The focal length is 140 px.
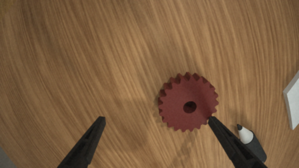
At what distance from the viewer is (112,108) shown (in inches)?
4.62

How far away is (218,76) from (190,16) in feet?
0.17

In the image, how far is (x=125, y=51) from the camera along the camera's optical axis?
10.1cm

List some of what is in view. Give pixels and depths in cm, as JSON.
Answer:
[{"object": "marker", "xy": [252, 142], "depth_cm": 10.8}, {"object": "gear", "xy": [185, 94], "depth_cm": 9.6}]

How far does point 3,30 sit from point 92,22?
131 mm

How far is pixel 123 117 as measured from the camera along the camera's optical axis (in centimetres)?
12.0

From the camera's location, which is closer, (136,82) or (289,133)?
(136,82)

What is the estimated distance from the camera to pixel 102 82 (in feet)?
0.36

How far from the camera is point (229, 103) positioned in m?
0.11

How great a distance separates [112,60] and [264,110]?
0.16 m

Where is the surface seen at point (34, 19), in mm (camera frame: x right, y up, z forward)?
(-110, 62, 91)

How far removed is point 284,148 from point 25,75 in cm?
39.0

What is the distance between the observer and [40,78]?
0.11m

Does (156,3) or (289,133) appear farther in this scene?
(289,133)

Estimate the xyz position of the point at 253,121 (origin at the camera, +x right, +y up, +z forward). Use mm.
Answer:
(113, -41, 120)

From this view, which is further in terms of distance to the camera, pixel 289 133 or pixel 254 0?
pixel 289 133

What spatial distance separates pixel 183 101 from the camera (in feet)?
0.32

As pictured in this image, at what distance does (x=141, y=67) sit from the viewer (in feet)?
0.34
